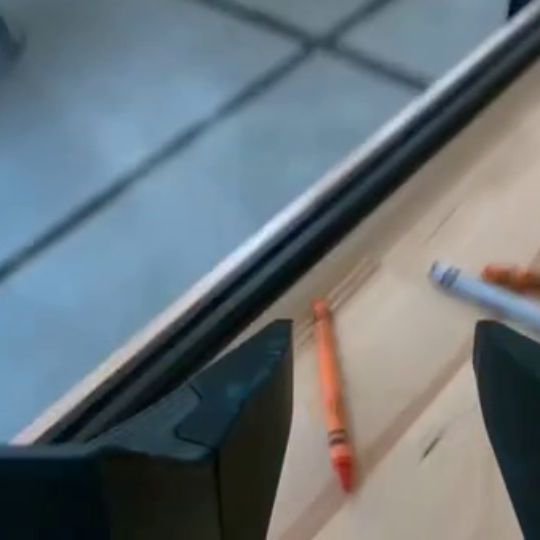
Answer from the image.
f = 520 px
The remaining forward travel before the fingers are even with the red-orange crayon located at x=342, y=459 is 7.5 centimetres.
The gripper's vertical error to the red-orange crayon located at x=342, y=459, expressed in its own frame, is 9.6 centimetres down.
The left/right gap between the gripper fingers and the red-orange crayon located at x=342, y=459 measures 1.1 centimetres to the left.
